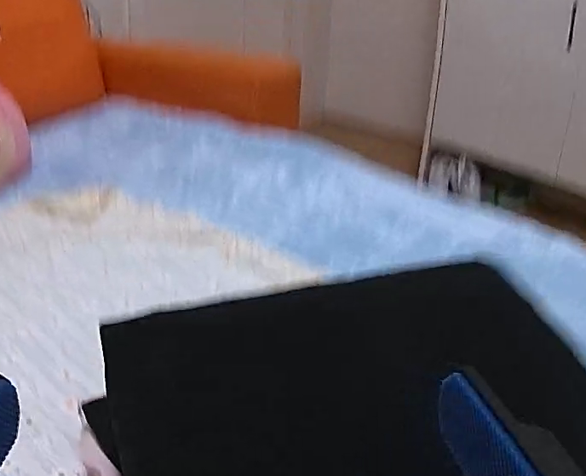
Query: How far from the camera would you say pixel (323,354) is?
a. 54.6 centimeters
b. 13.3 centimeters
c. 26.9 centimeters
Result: c
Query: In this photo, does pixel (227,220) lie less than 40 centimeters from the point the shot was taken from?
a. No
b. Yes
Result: a
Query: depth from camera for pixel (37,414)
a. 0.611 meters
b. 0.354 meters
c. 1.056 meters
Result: b
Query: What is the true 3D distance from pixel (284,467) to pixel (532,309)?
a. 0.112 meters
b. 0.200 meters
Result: b
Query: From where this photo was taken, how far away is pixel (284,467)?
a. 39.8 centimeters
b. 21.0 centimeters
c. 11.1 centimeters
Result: b
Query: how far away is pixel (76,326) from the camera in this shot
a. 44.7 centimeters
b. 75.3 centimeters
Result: a
